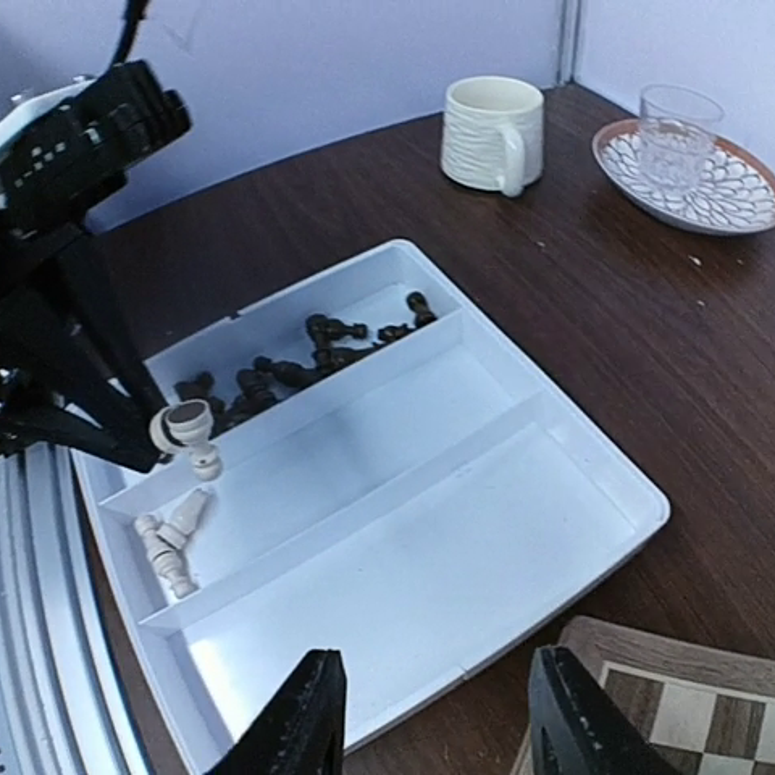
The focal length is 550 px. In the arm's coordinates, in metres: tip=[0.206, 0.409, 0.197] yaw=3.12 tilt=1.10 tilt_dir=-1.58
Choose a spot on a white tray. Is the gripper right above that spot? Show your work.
White tray: at (418, 507)
Where the gripper would land: (449, 729)
Gap right in the image ≈ -0.015 m
Gap up in the image ≈ 0.124 m
Image right, in the arm's axes = (cos(yaw), sin(yaw)) = (cos(3.12), sin(3.12)) = (-1.000, 0.022)
Image up, in the arm's axes = (-sin(yaw), cos(yaw)) = (-0.022, -1.000)
Move = gap right × image right + gap up × image up = -0.015 × (-1.000, 0.022) + 0.124 × (-0.022, -1.000) = (0.012, -0.124) m
Target = tip + move = (0.206, 0.409) + (0.012, -0.124) = (0.218, 0.285) m
Distance to move = √(0.012² + (-0.124)²) = 0.125 m
Lined up (within 0.02 m)? 0.125 ≥ 0.02, so no
